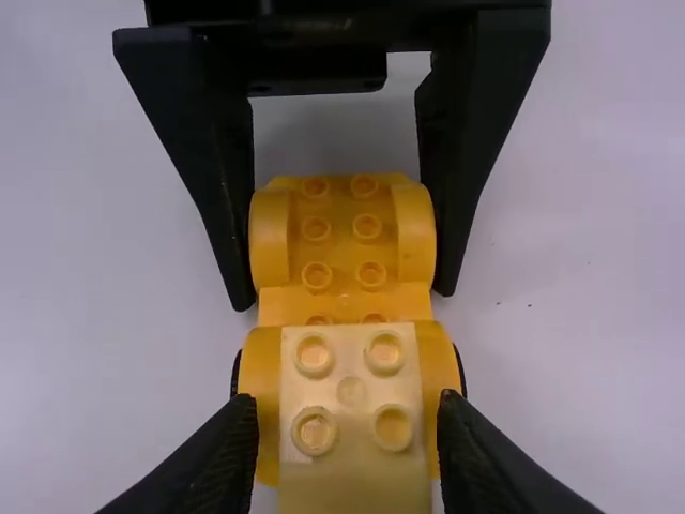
> The distance from the gripper fingertips to the pale yellow block seen at (352, 392) is what in centimetres?
0.6
